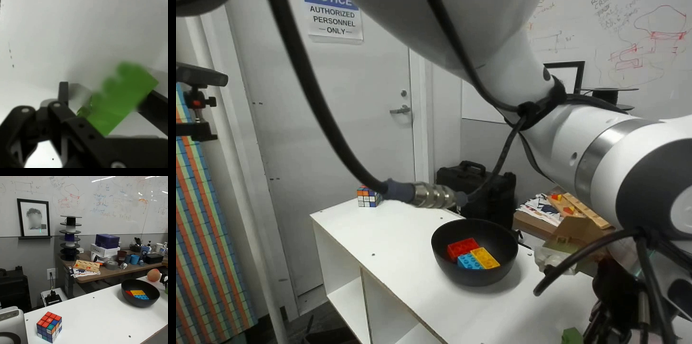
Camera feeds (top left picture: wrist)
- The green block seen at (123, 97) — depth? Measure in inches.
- 5.7 inches
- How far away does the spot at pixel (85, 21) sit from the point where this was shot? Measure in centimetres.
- 16.0 centimetres
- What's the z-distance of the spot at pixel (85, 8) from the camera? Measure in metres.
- 0.158 metres
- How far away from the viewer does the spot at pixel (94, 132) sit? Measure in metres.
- 0.091 metres
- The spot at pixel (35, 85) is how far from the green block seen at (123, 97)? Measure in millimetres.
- 78 millimetres
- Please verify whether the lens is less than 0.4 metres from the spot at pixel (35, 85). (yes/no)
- yes
